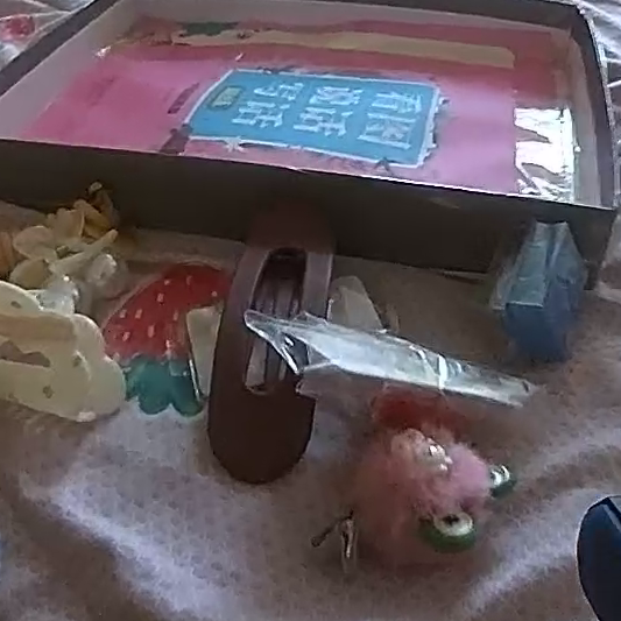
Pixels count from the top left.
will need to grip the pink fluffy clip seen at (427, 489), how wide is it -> 3.6 cm
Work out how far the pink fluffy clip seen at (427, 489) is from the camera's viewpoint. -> 17.1 cm
